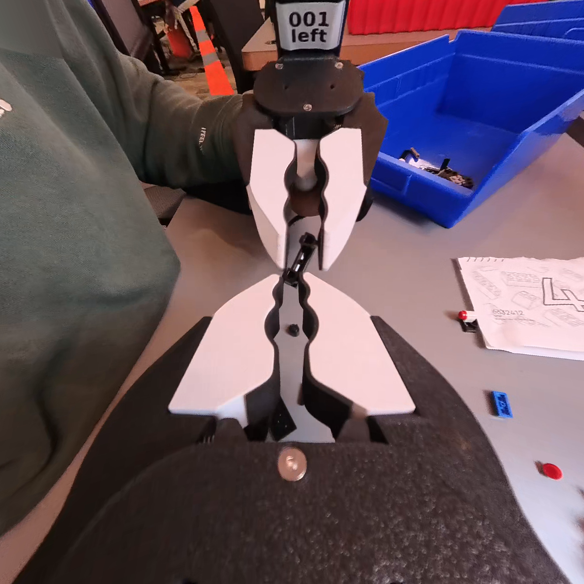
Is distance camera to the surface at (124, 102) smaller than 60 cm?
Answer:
yes
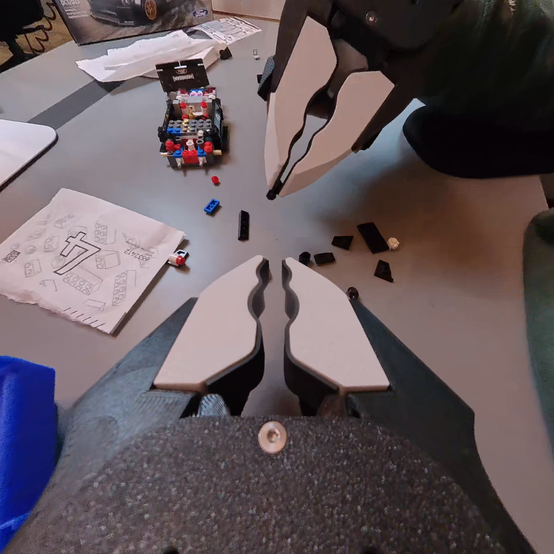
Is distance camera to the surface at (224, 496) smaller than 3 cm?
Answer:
no
